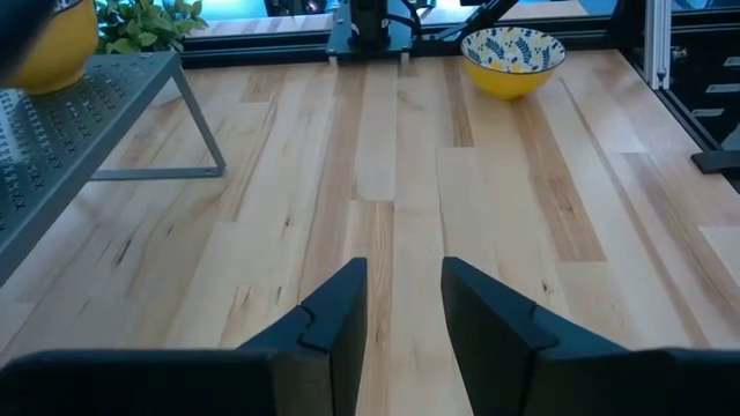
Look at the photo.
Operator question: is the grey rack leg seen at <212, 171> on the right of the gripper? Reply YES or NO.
NO

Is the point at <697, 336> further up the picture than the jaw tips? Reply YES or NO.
NO

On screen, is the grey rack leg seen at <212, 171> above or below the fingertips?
above

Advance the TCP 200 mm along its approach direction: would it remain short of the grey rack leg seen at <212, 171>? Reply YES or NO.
YES

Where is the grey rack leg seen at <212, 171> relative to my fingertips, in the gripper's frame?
190 mm left, 44 mm down and 308 mm forward

